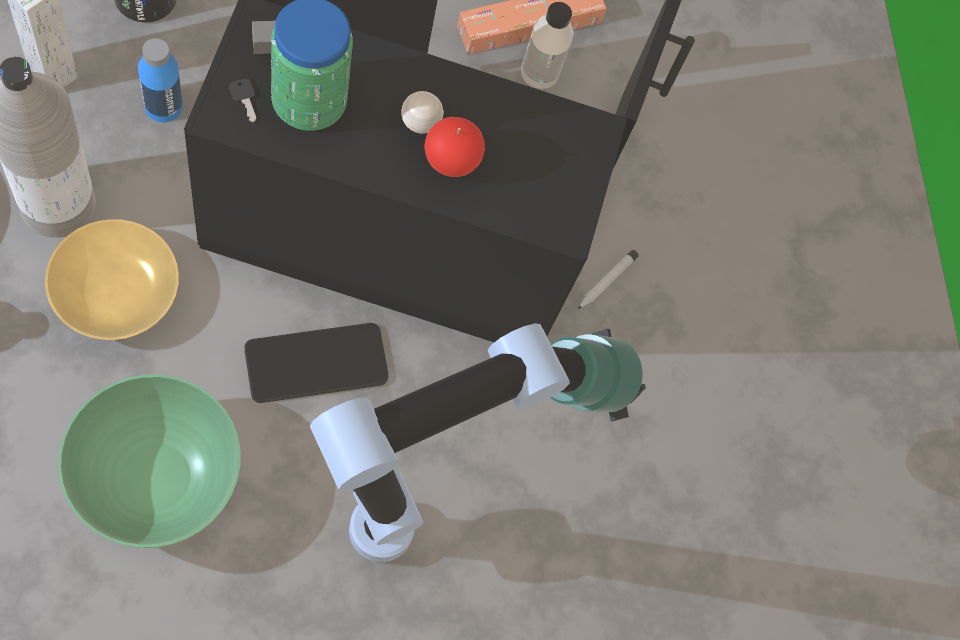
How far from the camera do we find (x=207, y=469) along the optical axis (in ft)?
5.307

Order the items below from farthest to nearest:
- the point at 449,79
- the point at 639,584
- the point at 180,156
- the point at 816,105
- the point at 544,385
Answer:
the point at 816,105 → the point at 180,156 → the point at 639,584 → the point at 449,79 → the point at 544,385

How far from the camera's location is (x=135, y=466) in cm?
161.6

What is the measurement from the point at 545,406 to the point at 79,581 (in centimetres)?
56.3

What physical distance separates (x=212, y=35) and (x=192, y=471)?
1.869ft

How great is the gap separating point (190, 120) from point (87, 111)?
36.6cm

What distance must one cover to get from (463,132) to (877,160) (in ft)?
2.329

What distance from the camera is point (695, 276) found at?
1.799m

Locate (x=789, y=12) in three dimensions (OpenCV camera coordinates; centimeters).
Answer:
(42.1, -41.8, 195.9)

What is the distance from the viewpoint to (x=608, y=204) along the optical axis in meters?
1.818

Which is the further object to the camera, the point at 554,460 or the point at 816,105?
the point at 816,105

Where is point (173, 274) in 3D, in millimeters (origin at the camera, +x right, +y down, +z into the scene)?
(-356, -53, 1673)

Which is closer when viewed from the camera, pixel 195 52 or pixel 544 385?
pixel 544 385

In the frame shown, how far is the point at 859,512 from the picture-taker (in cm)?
171.7

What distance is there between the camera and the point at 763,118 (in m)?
1.894

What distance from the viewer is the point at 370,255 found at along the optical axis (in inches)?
63.03

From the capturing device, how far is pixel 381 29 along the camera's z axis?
1.625 m

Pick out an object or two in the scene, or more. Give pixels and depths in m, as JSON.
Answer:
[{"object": "cube", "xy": [262, 36], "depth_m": 1.476}]
